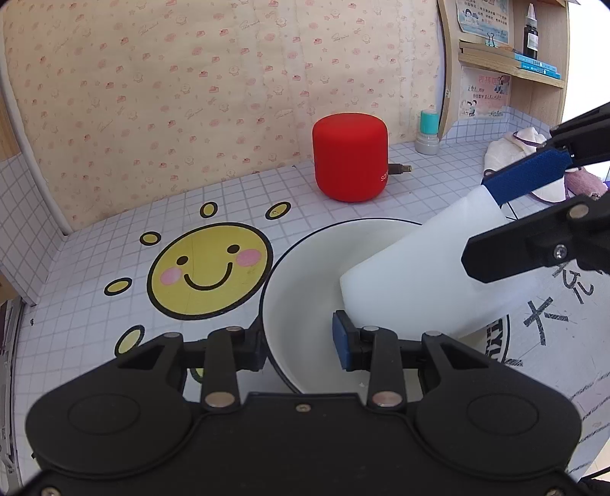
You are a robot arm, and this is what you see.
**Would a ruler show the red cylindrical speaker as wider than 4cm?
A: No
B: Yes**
B

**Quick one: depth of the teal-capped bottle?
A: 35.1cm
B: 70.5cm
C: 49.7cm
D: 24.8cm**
A

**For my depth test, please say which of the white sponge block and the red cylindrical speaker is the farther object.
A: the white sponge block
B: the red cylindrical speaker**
B

